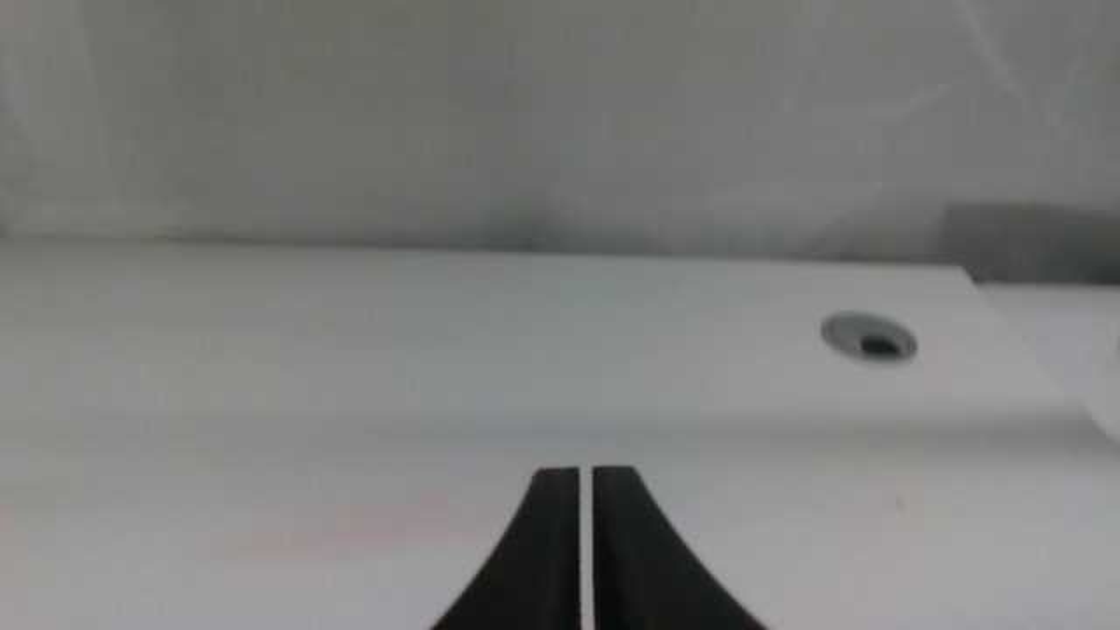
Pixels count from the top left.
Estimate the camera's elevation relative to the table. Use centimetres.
25.8 centimetres
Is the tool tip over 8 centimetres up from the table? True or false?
true
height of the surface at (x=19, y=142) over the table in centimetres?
6.3 centimetres
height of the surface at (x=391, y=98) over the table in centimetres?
10.3 centimetres
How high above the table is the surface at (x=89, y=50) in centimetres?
12.7 centimetres
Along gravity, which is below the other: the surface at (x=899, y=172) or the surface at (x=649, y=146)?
the surface at (x=899, y=172)
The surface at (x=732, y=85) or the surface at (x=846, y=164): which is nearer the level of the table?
the surface at (x=846, y=164)
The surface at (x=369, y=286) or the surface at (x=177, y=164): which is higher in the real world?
the surface at (x=177, y=164)
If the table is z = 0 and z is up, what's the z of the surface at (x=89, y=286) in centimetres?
0.0 centimetres
